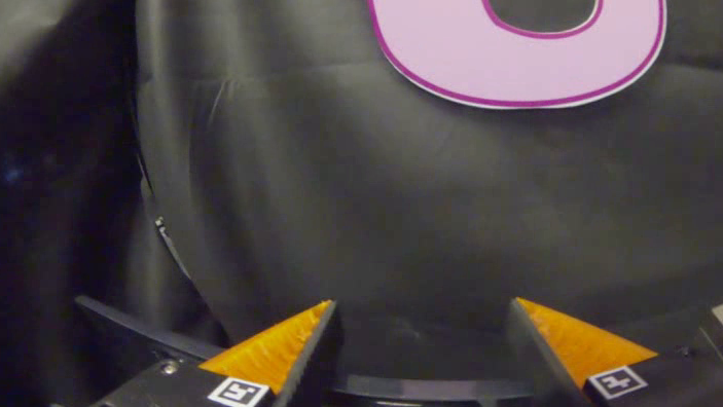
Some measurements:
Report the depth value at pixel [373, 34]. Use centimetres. 23.8 centimetres
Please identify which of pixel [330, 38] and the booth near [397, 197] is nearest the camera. Pixel [330, 38]
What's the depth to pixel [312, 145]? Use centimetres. 27.9 centimetres
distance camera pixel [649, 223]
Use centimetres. 24.2 centimetres
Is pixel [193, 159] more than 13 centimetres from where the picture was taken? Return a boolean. True
